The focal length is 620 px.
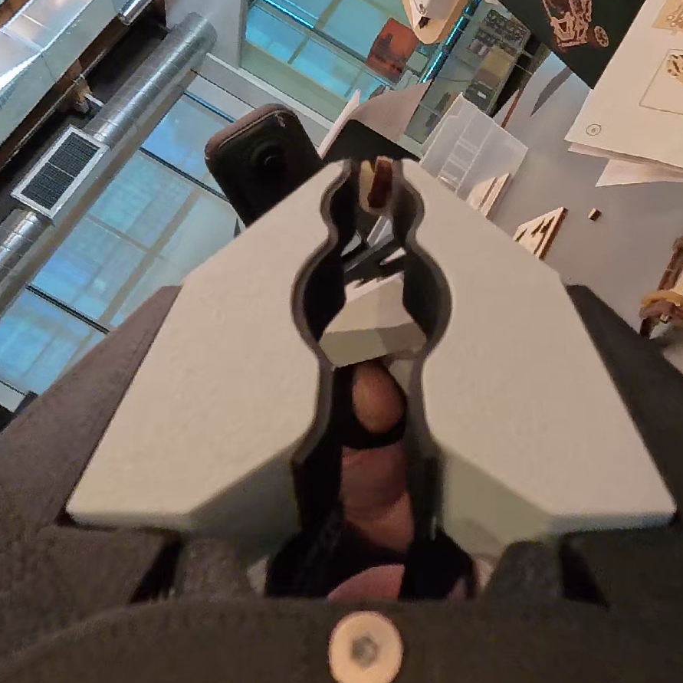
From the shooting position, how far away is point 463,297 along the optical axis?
0.091m

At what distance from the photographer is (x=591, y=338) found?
85mm

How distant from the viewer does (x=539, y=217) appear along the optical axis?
20.19 inches

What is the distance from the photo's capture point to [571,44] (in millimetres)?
384

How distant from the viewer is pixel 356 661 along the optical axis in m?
0.057

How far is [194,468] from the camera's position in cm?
7.3

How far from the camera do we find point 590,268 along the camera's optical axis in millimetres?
358

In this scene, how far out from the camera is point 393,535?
0.894 ft

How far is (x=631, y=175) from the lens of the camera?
269mm

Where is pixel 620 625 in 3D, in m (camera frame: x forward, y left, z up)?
(0.056, -0.024, -0.023)
